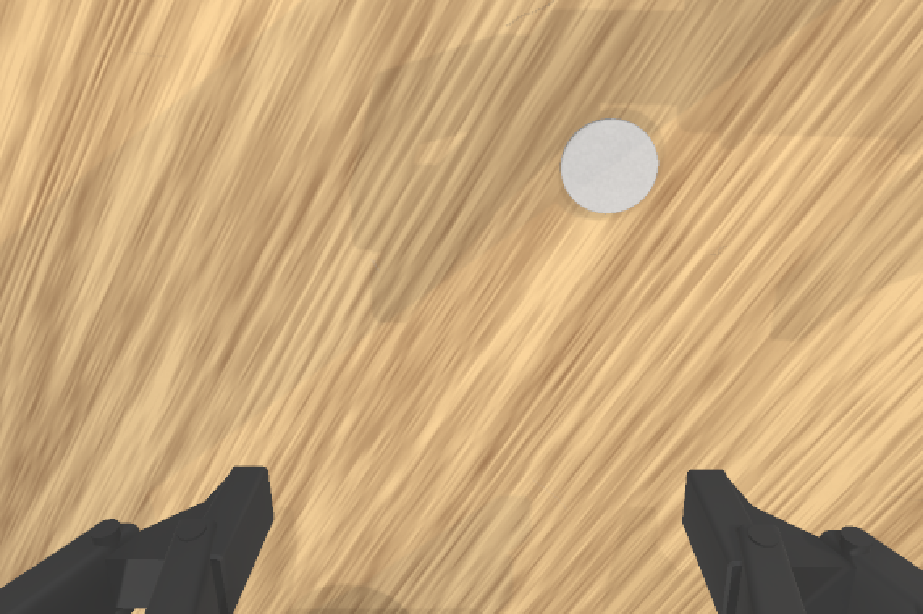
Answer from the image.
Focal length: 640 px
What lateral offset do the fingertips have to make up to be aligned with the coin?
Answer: Probably 2.7 cm right.
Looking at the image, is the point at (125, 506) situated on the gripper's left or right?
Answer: Pretty sure it's left.
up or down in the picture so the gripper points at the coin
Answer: Up, toward the coin.
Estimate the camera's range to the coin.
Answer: The camera is 13.3 cm from the coin.
